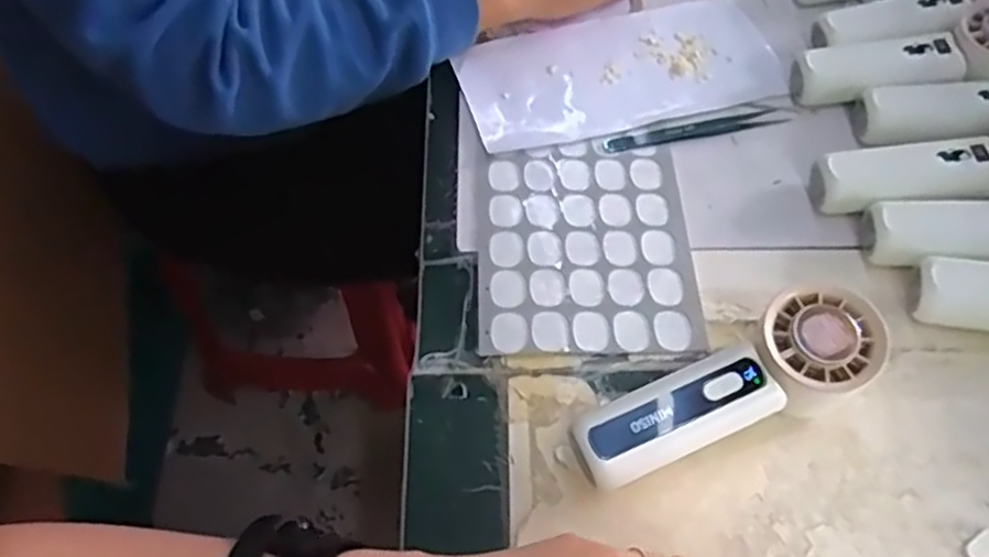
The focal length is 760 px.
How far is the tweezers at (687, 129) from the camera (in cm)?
50.0
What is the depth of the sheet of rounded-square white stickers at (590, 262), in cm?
45.2
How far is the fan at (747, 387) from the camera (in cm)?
37.8
